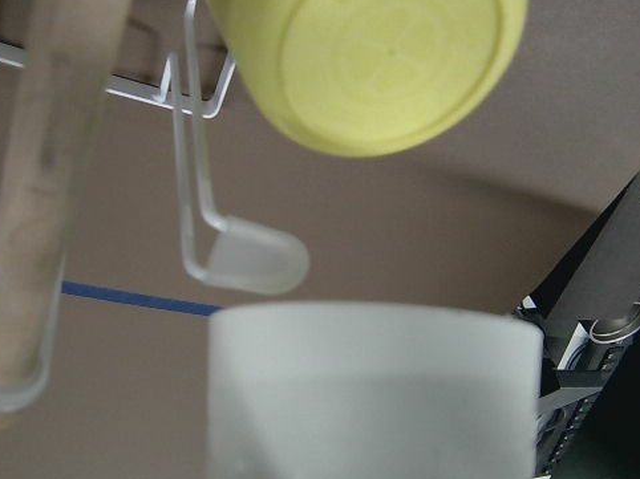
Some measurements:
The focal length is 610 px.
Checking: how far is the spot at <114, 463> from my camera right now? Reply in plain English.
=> Somewhere near 47.6 cm.
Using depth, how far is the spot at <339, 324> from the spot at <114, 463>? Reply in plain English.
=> Close to 42.8 cm.
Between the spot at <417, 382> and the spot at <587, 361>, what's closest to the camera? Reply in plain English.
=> The spot at <417, 382>, by the look of it.
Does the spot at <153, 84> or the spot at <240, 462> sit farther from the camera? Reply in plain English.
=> My answer is the spot at <153, 84>.
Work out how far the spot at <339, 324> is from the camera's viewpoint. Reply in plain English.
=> About 11.5 cm.
